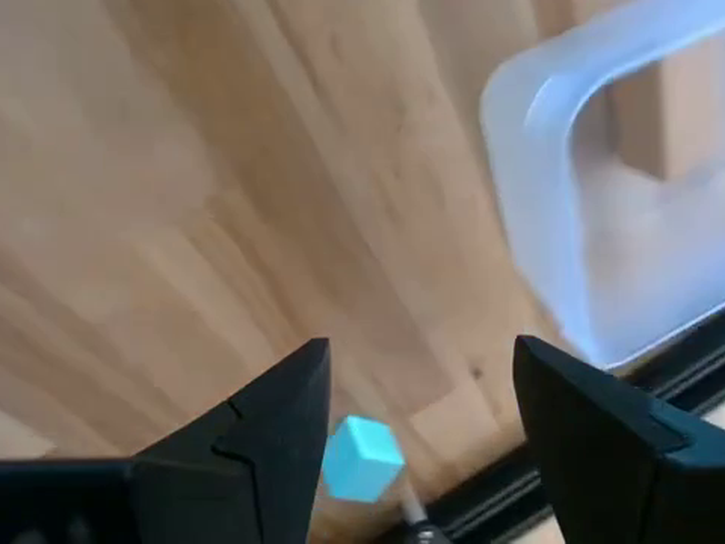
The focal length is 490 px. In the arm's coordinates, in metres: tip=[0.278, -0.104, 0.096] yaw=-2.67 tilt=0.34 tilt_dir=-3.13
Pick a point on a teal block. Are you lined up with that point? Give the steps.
Teal block: at (363, 461)
Spot straight below the gripper: (326, 192)
Error right in the image ~ 0.005 m
Error up in the image ~ -0.129 m
Image right, in the arm's axes = (cos(yaw), sin(yaw)) = (cos(-2.67), sin(-2.67)) = (-0.891, -0.454)
Image up, in the arm's axes = (-sin(yaw), cos(yaw)) = (0.454, -0.891)
Move = error right * image right + error up * image up = 0.005 * (-0.891, -0.454) + (-0.129) * (0.454, -0.891) = (-0.063, 0.113) m
New position = tip + move = (0.278, -0.104) + (-0.063, 0.113) = (0.215, 0.009) m
Distance to move = sqrt((-0.063)**2 + 0.113**2) = 0.129 m
Lined up (within 0.02 m)? 0.129 >= 0.02, so no
